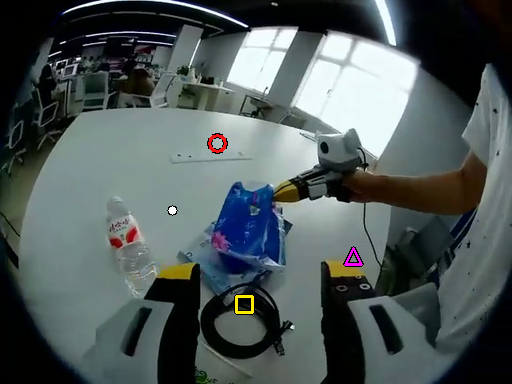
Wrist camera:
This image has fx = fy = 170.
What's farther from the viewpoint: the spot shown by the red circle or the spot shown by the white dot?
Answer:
spot shown by the red circle
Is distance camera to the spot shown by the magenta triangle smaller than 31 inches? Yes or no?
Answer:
yes
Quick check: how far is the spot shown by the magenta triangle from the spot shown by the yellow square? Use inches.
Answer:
12.6
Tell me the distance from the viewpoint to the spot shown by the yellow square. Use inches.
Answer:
7.8
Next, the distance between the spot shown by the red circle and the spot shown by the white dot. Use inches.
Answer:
15.1
